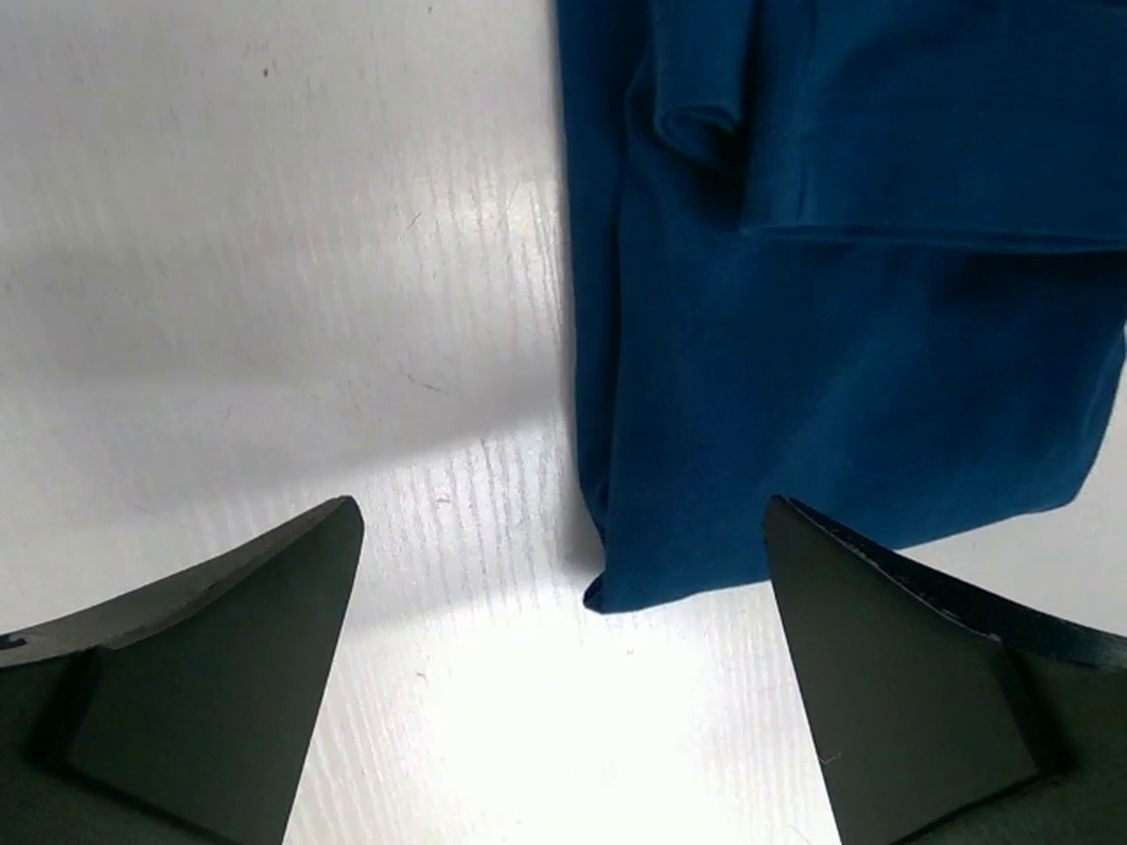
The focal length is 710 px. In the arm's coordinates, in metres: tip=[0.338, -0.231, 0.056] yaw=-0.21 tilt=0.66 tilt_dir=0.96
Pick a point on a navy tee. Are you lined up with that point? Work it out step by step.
Navy tee: pixel (851, 206)
Where the gripper would land if lowered vertically: (502, 447)
Error right in the image ≈ 0.071 m
Error up in the image ≈ 0.062 m
Image right, in the arm's axes = (cos(yaw), sin(yaw)) = (cos(-0.21), sin(-0.21)) = (0.978, -0.208)
Image up, in the arm's axes = (-sin(yaw), cos(yaw)) = (0.208, 0.978)
Move = error right × image right + error up × image up = 0.071 × (0.978, -0.208) + 0.062 × (0.208, 0.978) = (0.082, 0.046) m
New position = tip + move = (0.338, -0.231) + (0.082, 0.046) = (0.420, -0.185) m
Distance to move = √(0.082² + 0.046²) = 0.094 m
Lined up (within 0.02 m)? 0.094 ≥ 0.02, so no
